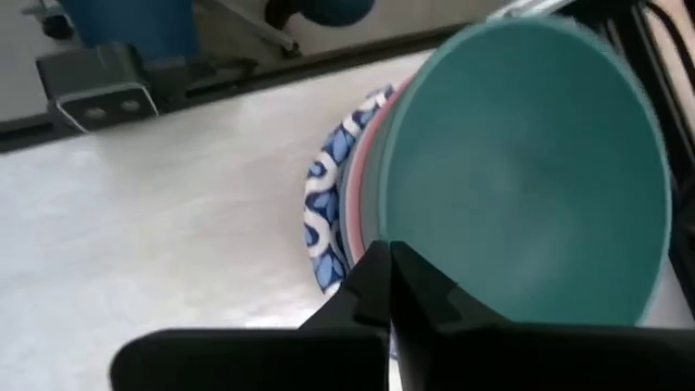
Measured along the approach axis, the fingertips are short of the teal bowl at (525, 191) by 3 inches.
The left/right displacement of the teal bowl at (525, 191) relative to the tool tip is 3 inches to the right.
